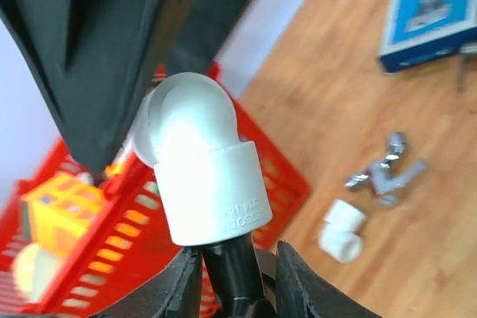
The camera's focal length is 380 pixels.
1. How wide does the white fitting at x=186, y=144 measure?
About 31mm across.
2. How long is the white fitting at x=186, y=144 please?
Probably 58mm.
